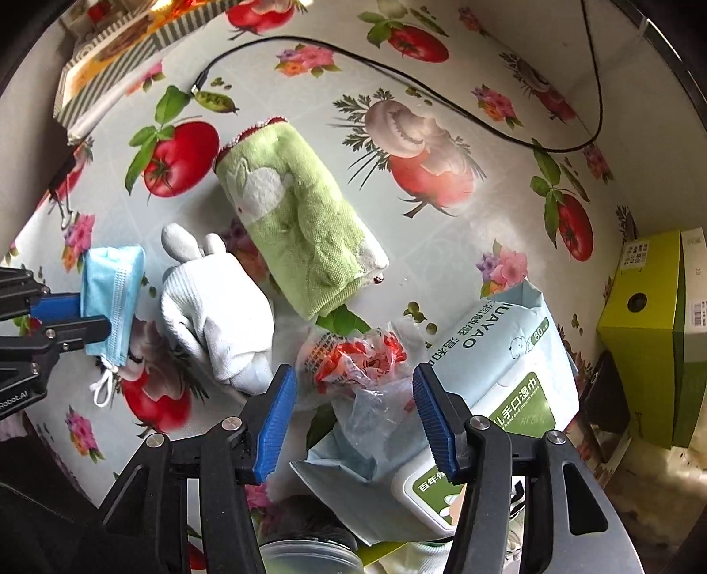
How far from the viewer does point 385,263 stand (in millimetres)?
129

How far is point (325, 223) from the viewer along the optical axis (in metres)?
0.122

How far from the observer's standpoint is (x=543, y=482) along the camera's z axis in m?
0.048

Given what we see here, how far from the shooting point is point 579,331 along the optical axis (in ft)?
0.625

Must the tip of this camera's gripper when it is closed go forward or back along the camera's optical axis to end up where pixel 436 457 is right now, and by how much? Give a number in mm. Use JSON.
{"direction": "back", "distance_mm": 55}

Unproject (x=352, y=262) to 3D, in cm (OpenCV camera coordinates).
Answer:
(0.0, -1.8, 12.5)

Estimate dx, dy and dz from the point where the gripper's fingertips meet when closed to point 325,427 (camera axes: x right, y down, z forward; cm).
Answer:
(-1.9, 4.4, 3.0)

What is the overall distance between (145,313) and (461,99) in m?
0.309

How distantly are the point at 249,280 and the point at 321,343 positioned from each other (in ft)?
0.165

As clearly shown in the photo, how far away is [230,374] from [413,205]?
14.8cm

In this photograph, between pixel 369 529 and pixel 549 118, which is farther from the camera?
pixel 549 118

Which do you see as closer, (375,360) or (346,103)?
(375,360)

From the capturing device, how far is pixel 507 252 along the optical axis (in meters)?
0.180

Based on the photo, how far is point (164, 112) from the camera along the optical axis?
14.9 centimetres

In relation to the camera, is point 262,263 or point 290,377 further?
point 262,263

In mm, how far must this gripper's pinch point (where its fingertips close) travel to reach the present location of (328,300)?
39

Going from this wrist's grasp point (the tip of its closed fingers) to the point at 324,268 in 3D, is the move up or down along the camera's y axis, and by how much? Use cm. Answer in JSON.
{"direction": "up", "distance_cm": 5.1}

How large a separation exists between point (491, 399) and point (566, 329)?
0.154 meters

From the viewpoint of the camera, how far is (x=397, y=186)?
17.0 centimetres

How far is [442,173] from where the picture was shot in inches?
6.89

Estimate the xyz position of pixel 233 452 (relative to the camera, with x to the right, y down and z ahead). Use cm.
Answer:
(-3.4, 4.4, 6.4)

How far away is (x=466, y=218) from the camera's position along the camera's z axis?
176 millimetres

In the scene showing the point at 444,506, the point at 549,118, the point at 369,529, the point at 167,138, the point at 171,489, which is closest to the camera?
the point at 171,489

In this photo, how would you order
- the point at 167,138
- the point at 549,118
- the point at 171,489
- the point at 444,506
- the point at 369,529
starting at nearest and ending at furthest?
the point at 171,489
the point at 444,506
the point at 369,529
the point at 167,138
the point at 549,118

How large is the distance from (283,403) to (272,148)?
0.413 feet

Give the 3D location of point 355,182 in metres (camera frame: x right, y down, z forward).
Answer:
(0.002, -0.077, 0.166)

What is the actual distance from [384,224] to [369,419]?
0.115m
